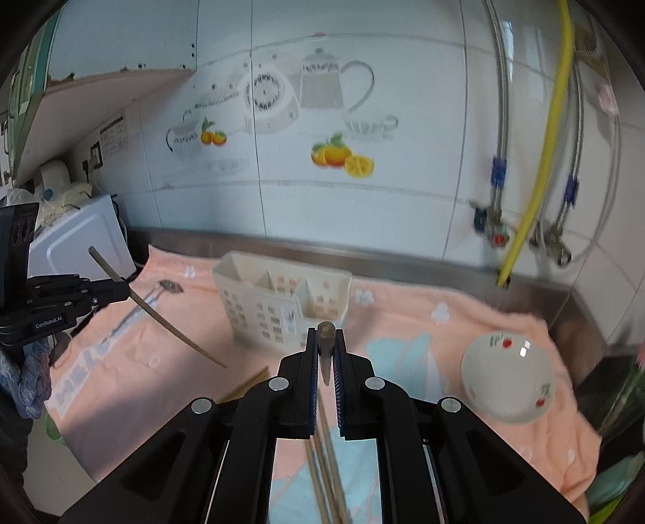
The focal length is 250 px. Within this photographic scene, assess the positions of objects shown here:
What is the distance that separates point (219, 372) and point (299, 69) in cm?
48.7

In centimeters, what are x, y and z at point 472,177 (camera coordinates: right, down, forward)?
(22.4, -14.5, 30.1)

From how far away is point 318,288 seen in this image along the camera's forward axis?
34.3 centimetres

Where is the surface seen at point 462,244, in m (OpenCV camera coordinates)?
(0.234, -0.049, 0.365)

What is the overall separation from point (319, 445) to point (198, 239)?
1.529ft

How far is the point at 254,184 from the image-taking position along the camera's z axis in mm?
416

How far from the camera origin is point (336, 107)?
30.5cm

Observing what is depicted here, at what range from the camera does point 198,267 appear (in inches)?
20.81

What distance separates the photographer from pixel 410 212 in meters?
0.365

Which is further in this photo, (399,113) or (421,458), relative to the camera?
(399,113)

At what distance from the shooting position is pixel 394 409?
6.1cm

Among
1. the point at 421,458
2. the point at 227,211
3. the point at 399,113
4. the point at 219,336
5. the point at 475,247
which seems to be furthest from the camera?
the point at 227,211

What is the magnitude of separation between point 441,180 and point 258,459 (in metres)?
0.384

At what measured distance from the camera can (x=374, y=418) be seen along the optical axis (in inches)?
2.50

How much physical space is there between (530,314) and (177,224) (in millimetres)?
804

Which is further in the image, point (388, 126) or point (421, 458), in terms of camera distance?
point (388, 126)

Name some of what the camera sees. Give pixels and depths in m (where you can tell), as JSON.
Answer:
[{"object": "white appliance", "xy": [76, 245]}, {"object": "yellow hose", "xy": [544, 162]}, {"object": "small white plate", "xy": [507, 379], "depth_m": 0.293}]

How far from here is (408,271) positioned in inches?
15.62
